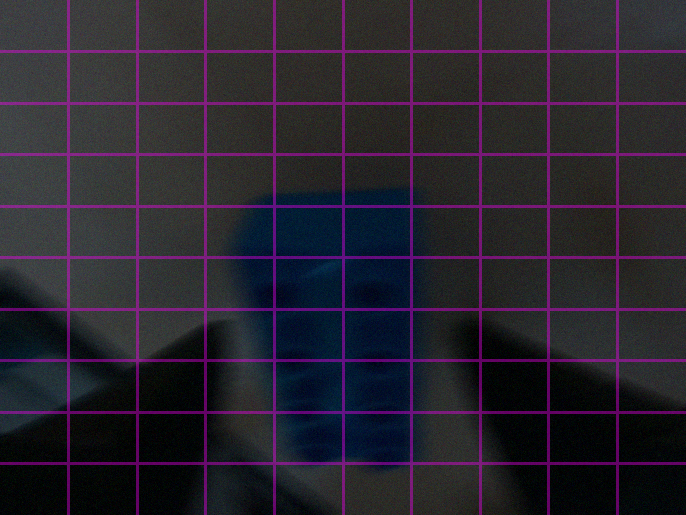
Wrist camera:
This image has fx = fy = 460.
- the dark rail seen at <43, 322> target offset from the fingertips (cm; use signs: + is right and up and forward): [-7.1, 0.4, 0.0]
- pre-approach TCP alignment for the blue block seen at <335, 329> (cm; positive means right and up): [-0.4, 1.6]
